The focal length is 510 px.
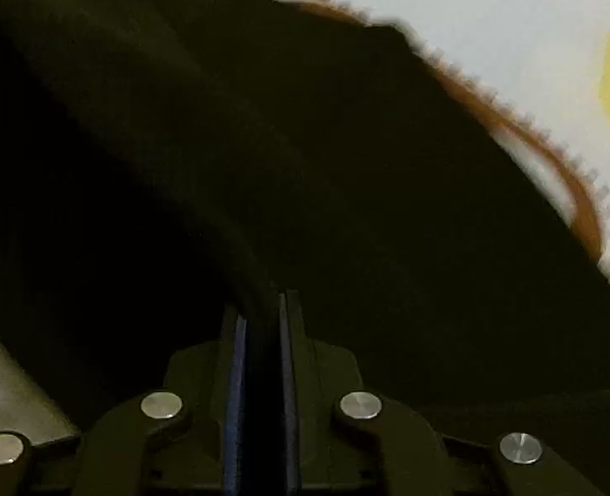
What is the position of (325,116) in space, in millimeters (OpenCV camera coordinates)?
(9, -58, 222)

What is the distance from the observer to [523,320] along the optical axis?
193mm

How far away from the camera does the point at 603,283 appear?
21.1 centimetres

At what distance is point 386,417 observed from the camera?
8.2 cm

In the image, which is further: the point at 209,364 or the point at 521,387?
the point at 521,387

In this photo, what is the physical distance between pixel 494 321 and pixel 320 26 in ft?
0.555

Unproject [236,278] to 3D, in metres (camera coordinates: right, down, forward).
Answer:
(-0.016, 0.007, 0.119)

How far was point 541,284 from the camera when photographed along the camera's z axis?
0.662 ft

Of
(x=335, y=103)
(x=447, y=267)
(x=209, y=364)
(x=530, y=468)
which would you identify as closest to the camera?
(x=530, y=468)

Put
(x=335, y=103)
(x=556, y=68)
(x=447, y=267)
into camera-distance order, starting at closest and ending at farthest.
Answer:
(x=447, y=267)
(x=335, y=103)
(x=556, y=68)

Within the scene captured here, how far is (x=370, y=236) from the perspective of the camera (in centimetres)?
19.3

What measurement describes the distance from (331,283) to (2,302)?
0.375 feet

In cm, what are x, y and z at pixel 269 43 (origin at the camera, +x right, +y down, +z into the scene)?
(-1.6, -9.9, 23.7)

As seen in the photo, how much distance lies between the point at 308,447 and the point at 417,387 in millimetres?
101

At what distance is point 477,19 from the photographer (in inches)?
12.38

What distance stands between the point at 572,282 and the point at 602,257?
41 millimetres

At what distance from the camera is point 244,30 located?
0.238m

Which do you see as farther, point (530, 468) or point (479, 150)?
point (479, 150)

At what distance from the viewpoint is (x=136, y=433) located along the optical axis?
7.4 centimetres

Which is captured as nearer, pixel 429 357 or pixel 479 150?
pixel 429 357

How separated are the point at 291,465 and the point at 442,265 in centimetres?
13.7

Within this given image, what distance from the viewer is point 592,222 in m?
0.239

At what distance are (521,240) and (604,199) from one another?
0.085 metres
